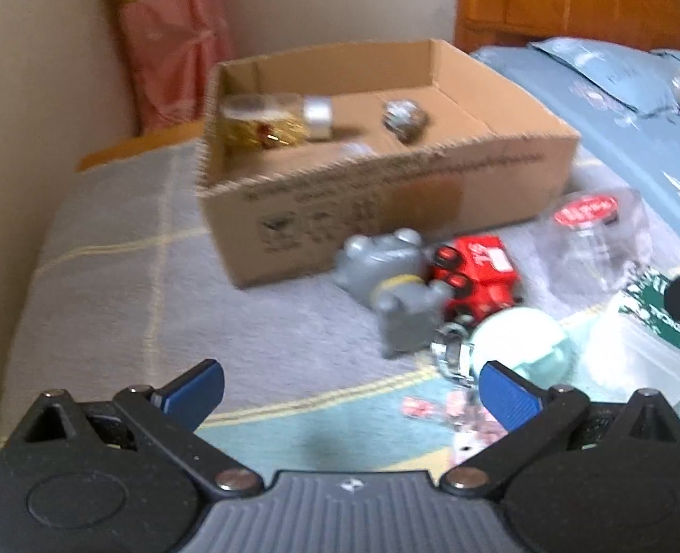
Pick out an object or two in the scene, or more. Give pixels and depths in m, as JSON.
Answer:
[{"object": "gray blanket", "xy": [108, 296], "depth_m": 0.244}]

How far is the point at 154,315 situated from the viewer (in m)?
0.235

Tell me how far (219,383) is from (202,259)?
15.7 centimetres

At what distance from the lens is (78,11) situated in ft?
1.452

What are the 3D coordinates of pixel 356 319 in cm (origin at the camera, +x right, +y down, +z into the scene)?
(1.0, 2.5, 22.9)

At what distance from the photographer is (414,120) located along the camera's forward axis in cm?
33.1

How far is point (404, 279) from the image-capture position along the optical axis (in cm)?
20.1

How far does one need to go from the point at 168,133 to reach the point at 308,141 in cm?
19.5

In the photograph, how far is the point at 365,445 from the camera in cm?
18.0

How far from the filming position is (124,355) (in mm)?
214

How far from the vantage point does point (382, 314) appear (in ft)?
0.613

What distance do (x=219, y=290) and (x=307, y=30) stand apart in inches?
41.41

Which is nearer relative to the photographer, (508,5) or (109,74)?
(109,74)

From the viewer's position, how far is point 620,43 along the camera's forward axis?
96.6 centimetres

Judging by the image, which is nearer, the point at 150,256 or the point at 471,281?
the point at 471,281

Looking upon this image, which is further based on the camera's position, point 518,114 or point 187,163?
point 187,163

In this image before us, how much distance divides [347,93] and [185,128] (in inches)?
7.48

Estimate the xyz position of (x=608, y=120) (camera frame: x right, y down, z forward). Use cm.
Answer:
(58.1, -33.7, 65.9)
